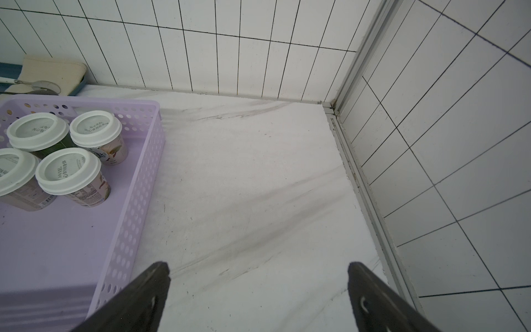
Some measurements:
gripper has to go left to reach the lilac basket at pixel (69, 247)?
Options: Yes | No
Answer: Yes
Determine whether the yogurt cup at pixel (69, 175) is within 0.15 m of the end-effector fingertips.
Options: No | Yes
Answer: No
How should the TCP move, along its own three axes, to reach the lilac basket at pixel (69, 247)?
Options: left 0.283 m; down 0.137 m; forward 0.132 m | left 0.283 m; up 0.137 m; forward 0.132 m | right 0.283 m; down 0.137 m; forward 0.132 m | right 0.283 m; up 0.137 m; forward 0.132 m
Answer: left 0.283 m; down 0.137 m; forward 0.132 m
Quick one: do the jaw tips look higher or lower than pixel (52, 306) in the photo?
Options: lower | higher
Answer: higher
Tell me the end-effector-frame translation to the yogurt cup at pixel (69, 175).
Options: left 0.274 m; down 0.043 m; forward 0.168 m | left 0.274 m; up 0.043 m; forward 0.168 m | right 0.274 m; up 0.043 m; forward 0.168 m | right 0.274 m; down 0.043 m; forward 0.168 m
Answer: left 0.274 m; down 0.043 m; forward 0.168 m
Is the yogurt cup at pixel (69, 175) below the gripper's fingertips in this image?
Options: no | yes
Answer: no
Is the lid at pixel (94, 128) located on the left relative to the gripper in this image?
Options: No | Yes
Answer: Yes
